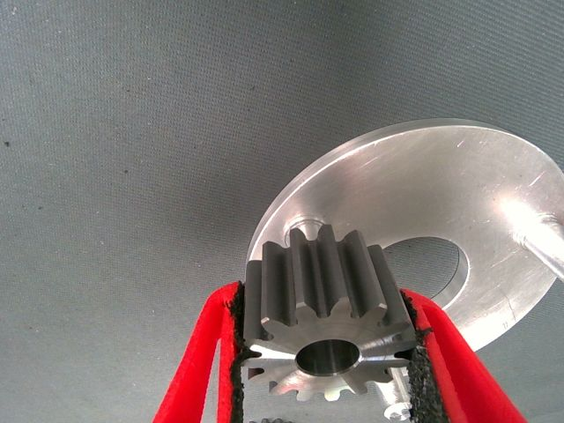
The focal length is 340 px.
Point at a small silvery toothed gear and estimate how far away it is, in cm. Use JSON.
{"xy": [328, 323], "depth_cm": 7.3}
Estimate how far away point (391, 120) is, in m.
0.111
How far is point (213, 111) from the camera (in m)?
0.103
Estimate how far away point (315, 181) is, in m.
0.112
